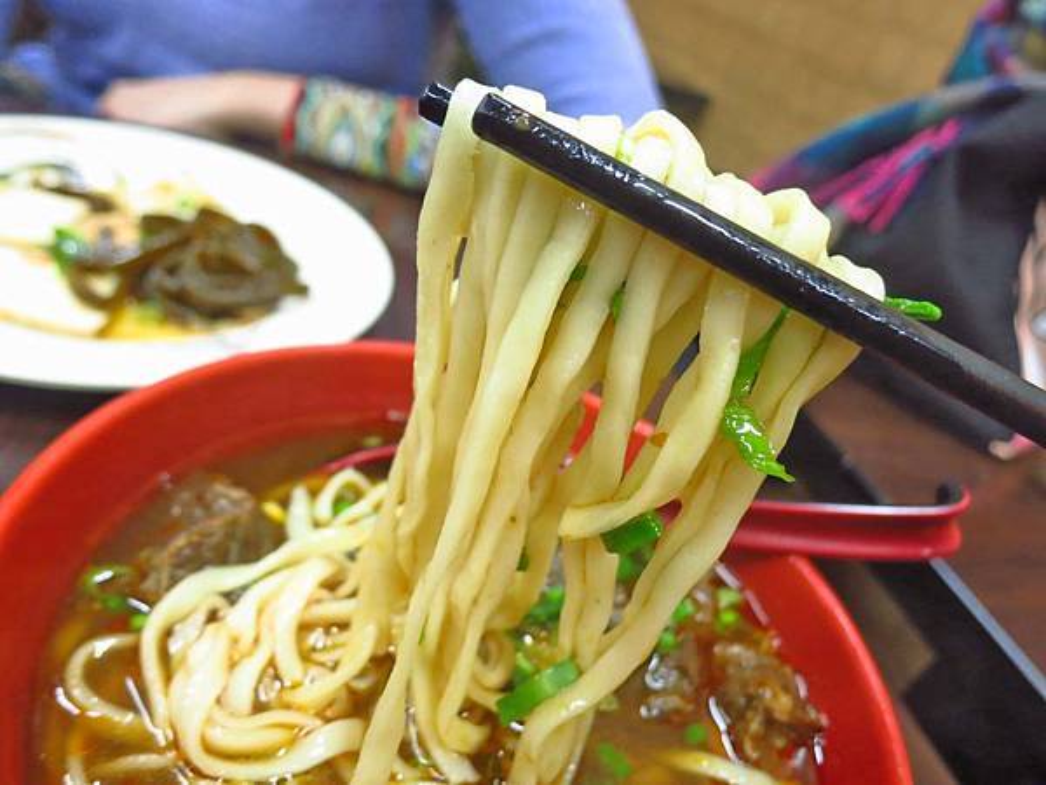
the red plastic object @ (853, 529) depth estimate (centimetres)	30
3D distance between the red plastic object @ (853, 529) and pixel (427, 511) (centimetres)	11
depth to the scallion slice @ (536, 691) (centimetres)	25
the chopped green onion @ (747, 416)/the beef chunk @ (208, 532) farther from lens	beef chunk
